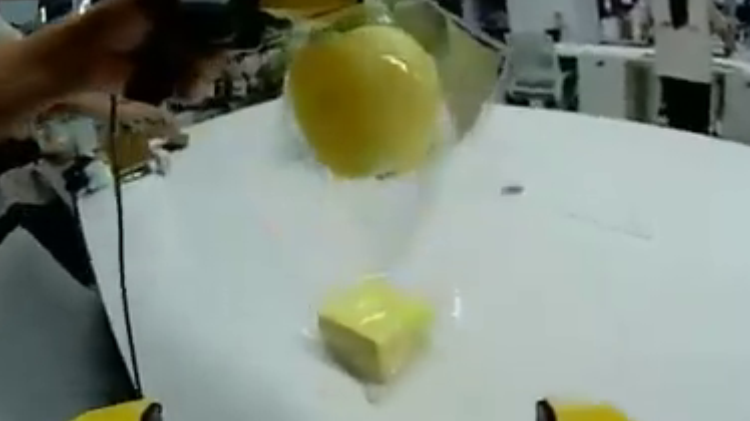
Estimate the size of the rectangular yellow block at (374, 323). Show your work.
Real size ~ 8.7 cm
Endpoints: (338, 360), (406, 292)
Size in pixels = sqrt((406 - 338)**2 + (360 - 292)**2) = 96 px
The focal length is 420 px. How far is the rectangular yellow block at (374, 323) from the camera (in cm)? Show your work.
Depth = focal length * real size / size in pixels = 420 * 8.7 / 96 = 38.1 cm
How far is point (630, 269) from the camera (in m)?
0.401
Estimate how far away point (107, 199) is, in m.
1.033
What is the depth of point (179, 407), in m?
0.344
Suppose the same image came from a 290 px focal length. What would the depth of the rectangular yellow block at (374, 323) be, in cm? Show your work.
Depth = focal length * real size / size in pixels = 290 * 8.7 / 96 = 26.3 cm
